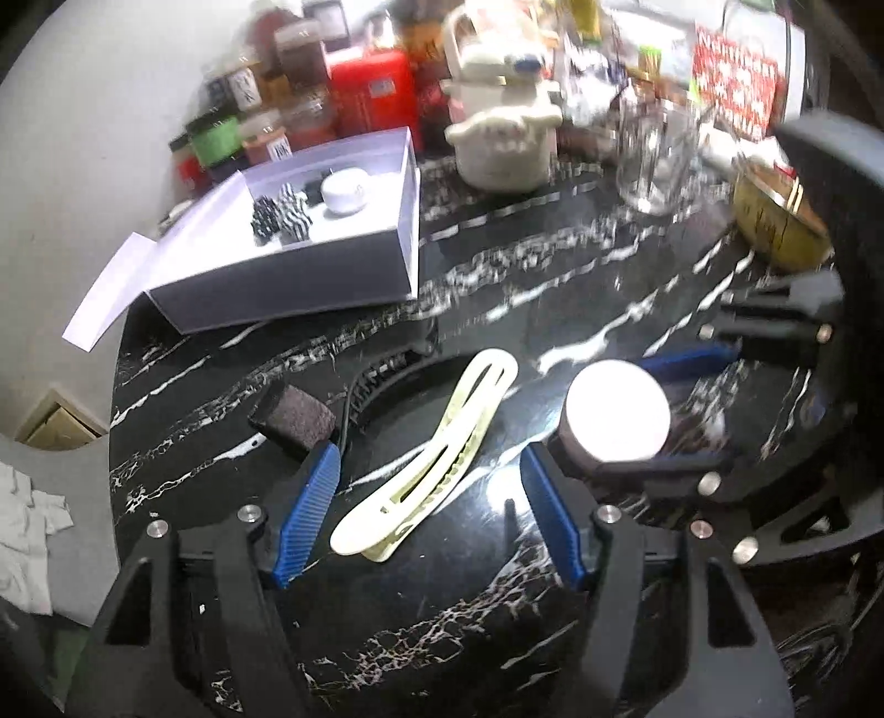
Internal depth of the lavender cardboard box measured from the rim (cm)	6
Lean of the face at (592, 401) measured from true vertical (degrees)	89
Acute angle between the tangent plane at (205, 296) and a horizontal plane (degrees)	89
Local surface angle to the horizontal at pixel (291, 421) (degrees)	35
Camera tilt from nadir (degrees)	36
